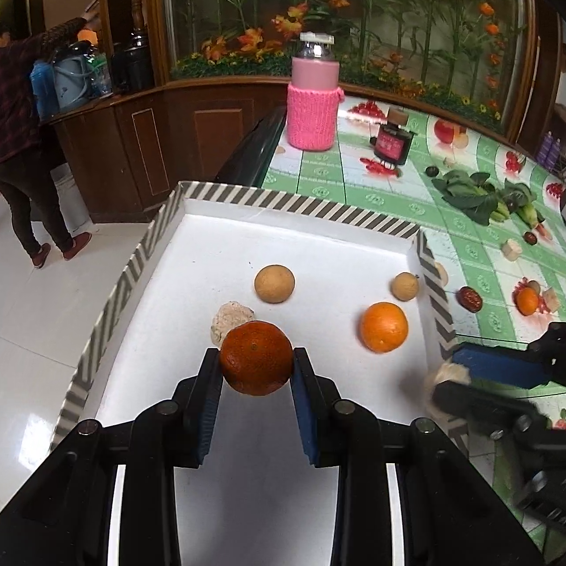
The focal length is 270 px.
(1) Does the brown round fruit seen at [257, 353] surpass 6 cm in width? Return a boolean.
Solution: false
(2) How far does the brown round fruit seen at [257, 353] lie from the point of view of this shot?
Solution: Estimated at 10.4 cm.
